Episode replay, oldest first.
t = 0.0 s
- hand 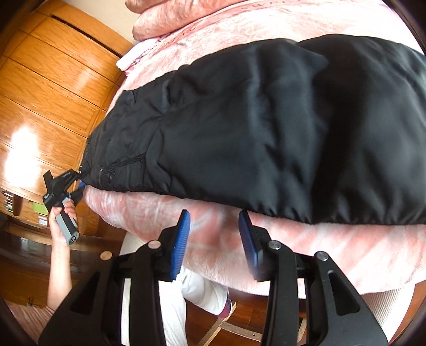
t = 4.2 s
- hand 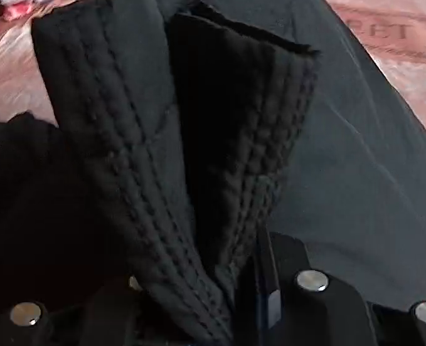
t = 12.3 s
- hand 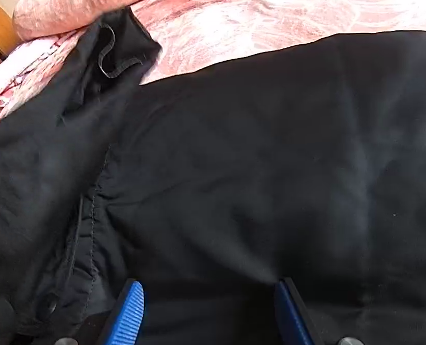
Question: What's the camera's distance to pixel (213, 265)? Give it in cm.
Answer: 13.2 cm

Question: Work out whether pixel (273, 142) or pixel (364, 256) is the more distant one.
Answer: pixel (273, 142)

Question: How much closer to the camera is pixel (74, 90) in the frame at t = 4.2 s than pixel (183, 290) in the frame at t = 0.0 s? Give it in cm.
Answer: 25.6 cm

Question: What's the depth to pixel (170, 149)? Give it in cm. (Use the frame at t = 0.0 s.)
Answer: 16.0 cm

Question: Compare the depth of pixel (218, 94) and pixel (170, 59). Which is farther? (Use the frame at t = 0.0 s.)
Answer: pixel (170, 59)

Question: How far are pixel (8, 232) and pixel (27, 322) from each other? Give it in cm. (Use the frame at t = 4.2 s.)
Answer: 27.0 cm

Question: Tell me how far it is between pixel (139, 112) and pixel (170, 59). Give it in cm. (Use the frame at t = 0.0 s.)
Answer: 24.0 cm

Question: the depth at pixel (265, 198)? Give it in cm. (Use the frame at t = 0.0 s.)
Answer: 10.9 cm

